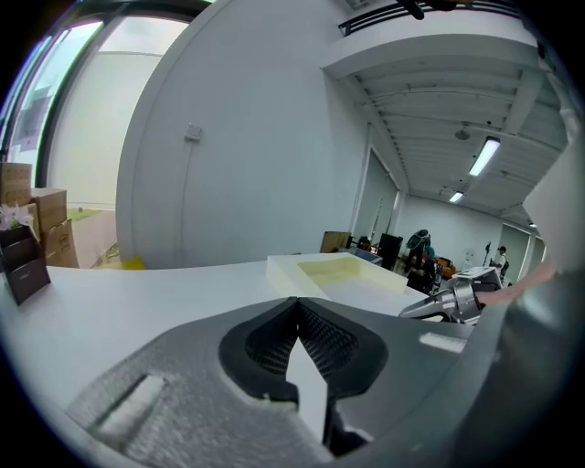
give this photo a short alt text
wide-angle view past a black gripper over a white table in a bright indoor room.
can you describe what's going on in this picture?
a dark gripper with ribbed fingers points out over a white table, with a shallow white and pale yellow tray-like box ahead of it. cardboard boxes are stacked by a window on the left, and on the right there's someone's arm near a silvery device. behind that is a big white room with ceiling lights and some cluttered equipment.
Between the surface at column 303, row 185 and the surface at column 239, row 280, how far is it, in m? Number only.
1.019
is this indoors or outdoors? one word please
indoors
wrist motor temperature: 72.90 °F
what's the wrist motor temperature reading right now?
the wrist motor temperature is 72.90 °F.
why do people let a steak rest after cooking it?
resting helps the meat hold on to its juices, so less runs out when you cut it.
